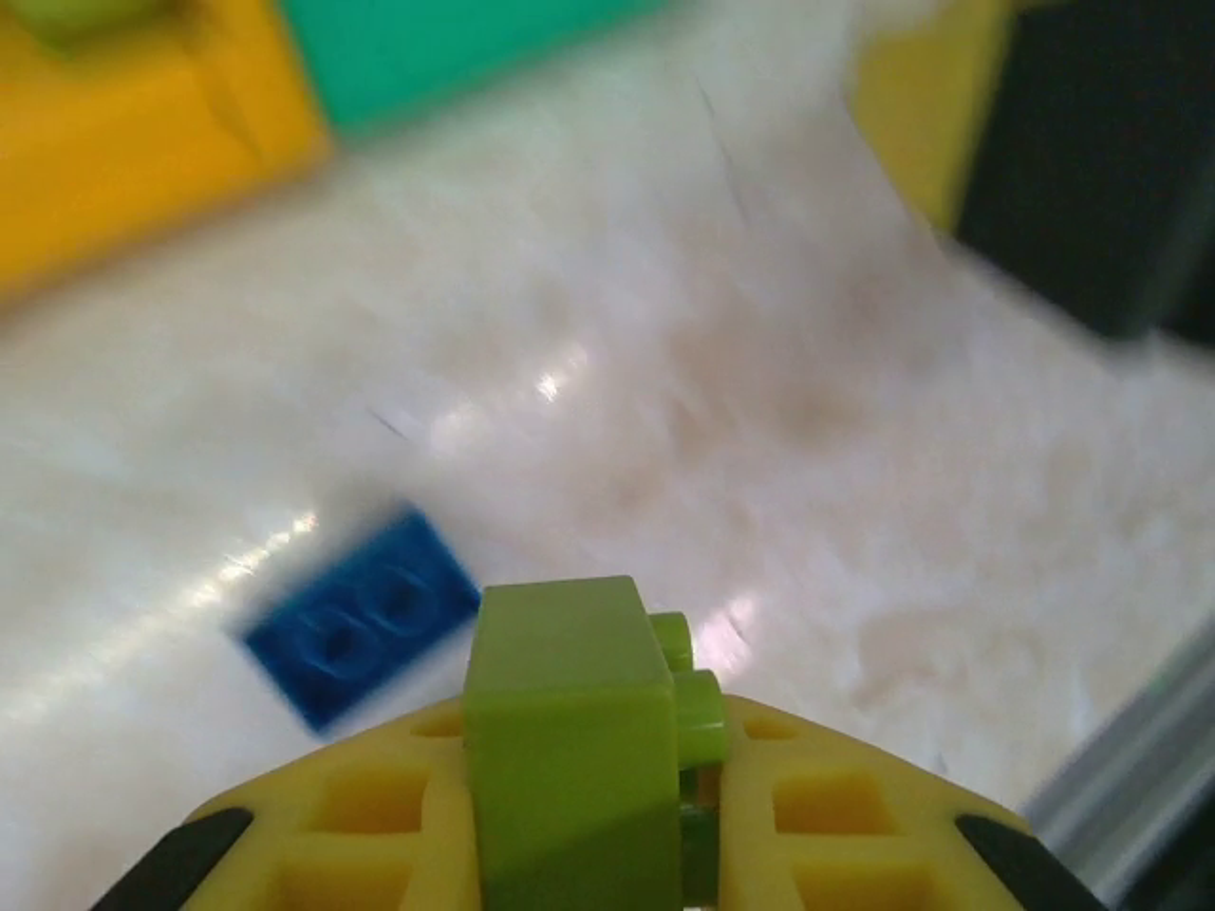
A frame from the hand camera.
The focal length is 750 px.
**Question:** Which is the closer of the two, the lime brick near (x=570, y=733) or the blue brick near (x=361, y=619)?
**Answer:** lime brick

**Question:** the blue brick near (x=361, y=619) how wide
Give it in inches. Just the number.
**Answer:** 1.2

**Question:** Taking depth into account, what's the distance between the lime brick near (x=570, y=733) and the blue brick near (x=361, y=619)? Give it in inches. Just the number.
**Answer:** 4.7

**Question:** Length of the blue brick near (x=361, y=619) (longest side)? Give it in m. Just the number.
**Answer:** 0.046

